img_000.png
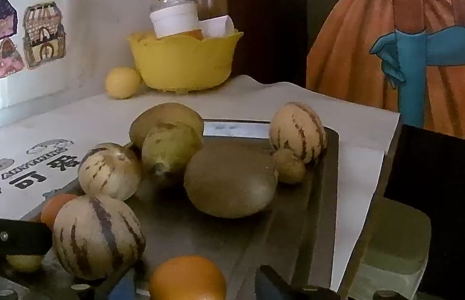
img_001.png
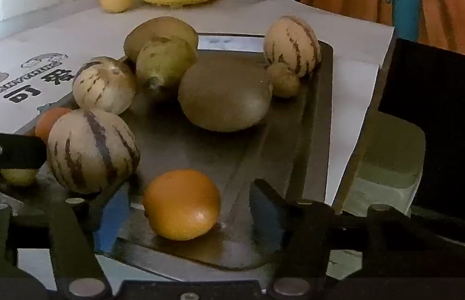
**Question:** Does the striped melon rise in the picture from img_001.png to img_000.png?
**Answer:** no

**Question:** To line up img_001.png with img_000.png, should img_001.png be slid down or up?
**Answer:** down

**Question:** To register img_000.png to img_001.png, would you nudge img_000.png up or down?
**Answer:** up

